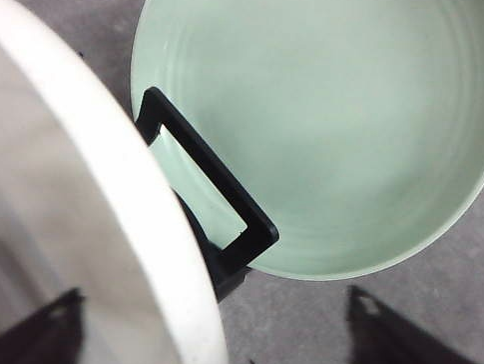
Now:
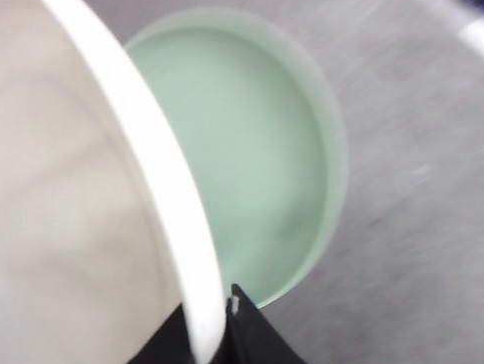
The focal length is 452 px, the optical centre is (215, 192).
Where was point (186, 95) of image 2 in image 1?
out of view
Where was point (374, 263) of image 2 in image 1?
[477, 228]
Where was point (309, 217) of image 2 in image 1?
[447, 165]
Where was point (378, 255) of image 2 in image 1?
[482, 218]
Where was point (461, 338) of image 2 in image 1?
out of view
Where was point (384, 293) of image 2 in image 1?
out of view
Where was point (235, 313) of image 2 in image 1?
on the gripper
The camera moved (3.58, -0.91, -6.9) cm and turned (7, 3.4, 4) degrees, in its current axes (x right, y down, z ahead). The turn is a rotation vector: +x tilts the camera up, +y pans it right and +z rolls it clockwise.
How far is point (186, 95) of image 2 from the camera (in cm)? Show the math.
Same point in image 1: out of view, so can't triangulate
Depth by eye: about 32.7 cm
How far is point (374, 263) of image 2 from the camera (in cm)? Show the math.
Same point in image 1: (477, 228)
Lens distortion: small
Without the rotation = (477, 228) rotated by (-7, -3.4, -4) degrees = (450, 265)
Shift in x = 450 - 374 = 76 px
Pixels from centre = 450 - 215 = 235 px
Depth = (focal length * move right - pixels from centre * move ahead) / shift = (452 * 3.58 - 235 * (-6.9)) / 76 = (1618.16 - (-1621.5)) / 76 = 3239.66 / 76 = 42.6 cm
